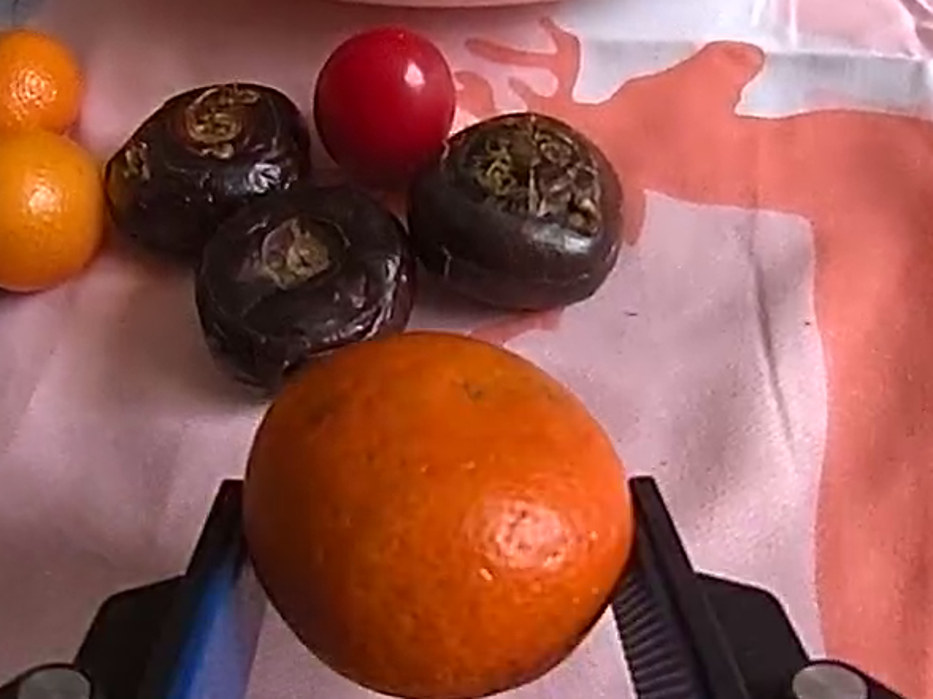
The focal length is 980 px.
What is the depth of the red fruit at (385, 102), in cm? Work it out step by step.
Physical span ≈ 3.0 cm
Edges: (333, 155), (439, 49)
Apparent span = √((439 - 333)² + (155 - 49)²) = 150 px
Distance from the camera = focal length · physical span / apparent span = 980 · 3.0 / 150 = 19.6 cm
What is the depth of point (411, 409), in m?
0.103
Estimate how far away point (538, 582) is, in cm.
9.4
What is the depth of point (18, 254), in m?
0.186
